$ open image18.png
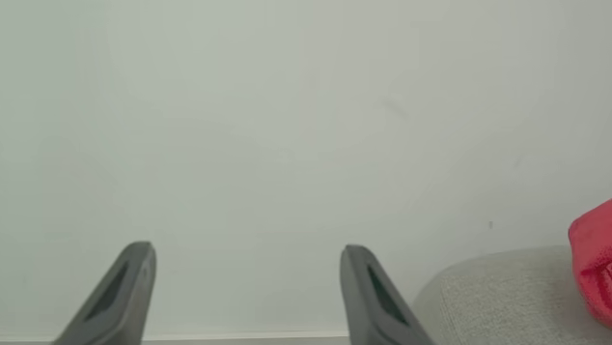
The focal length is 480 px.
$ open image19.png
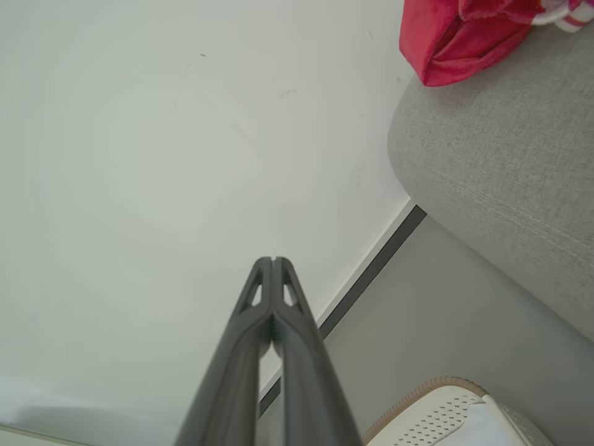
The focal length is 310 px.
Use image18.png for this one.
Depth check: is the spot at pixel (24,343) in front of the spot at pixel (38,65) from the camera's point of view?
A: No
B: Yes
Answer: A: No
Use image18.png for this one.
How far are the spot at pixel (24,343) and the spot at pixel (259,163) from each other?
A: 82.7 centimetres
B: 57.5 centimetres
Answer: B: 57.5 centimetres
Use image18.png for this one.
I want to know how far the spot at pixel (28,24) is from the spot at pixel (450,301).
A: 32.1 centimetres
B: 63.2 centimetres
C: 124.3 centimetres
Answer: B: 63.2 centimetres
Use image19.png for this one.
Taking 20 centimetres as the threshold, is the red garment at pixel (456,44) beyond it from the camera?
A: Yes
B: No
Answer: A: Yes
